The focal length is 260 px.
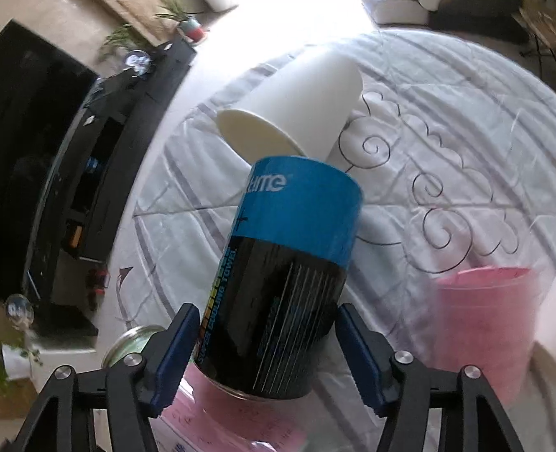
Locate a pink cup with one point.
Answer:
[484,324]

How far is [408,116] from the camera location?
0.531ft

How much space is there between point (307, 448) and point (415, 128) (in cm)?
23.4

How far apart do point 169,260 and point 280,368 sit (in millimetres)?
142

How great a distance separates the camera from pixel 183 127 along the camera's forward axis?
24.1 cm

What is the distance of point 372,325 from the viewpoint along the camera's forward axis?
0.450ft

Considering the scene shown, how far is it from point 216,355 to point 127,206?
1.475 meters

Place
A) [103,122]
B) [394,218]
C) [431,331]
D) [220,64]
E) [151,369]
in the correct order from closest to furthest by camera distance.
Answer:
[151,369] < [431,331] < [394,218] < [103,122] < [220,64]

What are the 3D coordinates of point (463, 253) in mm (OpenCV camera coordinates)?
(115, 15, 128)

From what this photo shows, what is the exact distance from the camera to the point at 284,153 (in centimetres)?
13.6

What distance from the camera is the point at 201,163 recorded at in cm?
21.4

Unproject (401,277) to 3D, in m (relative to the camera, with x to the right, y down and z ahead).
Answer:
(0.074, 0.029, 0.139)

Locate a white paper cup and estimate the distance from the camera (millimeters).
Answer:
(296, 102), 126 millimeters

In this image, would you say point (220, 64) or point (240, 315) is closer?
point (240, 315)

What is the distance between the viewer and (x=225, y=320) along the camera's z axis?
0.098m

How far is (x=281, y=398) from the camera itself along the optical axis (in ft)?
0.303

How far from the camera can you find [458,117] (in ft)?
0.482

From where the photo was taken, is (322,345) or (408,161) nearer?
(322,345)

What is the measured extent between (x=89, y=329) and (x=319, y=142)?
5.548ft
